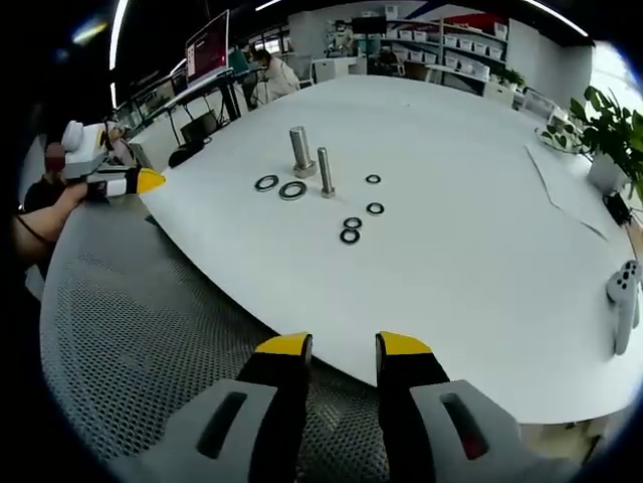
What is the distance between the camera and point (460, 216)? 8.2 in
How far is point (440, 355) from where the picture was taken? 5.0 in
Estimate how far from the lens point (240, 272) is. 7.7 in
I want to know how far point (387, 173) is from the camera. 10.6 in
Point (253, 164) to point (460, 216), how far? 12.8 in
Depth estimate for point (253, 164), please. 13.1 in
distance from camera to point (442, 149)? 12.1 in
